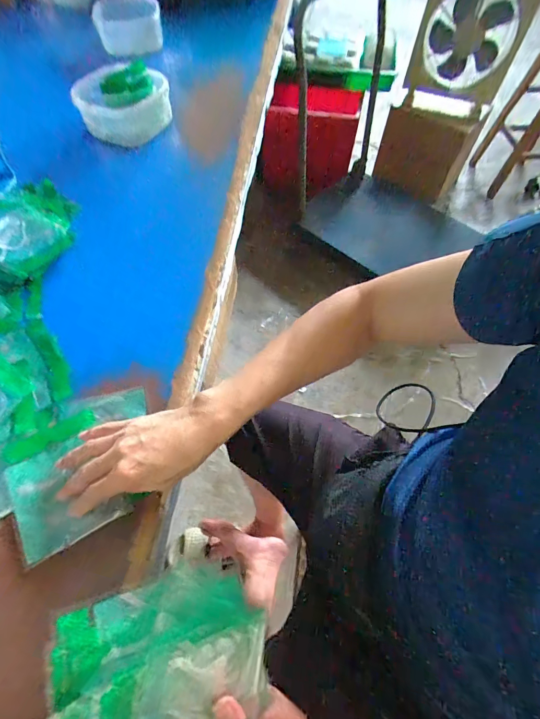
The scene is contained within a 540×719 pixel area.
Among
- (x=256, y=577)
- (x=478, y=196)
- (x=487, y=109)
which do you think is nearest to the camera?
(x=256, y=577)

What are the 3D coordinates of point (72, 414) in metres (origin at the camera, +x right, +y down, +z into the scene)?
(-0.237, 0.066, 0.420)

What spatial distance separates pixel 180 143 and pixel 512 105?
1.366 metres

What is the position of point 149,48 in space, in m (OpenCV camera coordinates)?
(-0.356, -0.922, 1.039)

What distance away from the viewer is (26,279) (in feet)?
1.730

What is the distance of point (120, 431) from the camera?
359 millimetres

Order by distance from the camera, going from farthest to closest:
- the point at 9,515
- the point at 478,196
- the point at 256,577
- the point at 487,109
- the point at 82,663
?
the point at 478,196, the point at 487,109, the point at 256,577, the point at 9,515, the point at 82,663

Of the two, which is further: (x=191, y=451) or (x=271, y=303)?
(x=271, y=303)

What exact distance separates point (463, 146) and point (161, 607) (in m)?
1.731

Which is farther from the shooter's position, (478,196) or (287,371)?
(478,196)

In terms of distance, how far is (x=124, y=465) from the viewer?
1.093 ft

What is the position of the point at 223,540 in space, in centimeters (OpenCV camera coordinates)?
(-11.4, 44.7, 86.5)

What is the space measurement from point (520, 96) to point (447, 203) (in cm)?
46.2

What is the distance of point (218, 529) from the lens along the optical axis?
893 mm

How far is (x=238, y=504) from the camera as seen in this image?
3.492 feet

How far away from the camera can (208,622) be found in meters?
0.297

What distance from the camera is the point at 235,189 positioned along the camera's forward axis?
2.182 ft

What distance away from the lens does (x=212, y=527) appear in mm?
900

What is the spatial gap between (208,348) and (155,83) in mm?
638

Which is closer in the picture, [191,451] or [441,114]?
[191,451]

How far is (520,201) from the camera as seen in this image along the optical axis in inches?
59.86

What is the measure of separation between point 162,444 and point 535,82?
6.033ft

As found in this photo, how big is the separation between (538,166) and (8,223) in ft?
6.062
